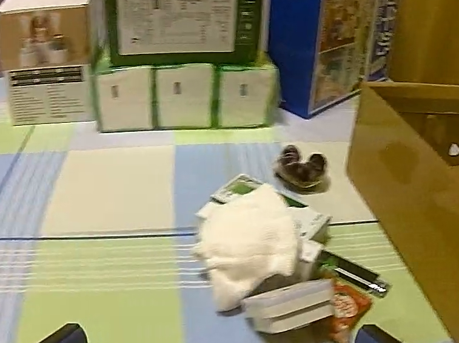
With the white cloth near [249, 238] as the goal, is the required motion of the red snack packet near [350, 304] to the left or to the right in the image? left
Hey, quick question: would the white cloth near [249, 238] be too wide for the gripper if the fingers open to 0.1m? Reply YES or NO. NO
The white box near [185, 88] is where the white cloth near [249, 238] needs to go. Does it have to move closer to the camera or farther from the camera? farther
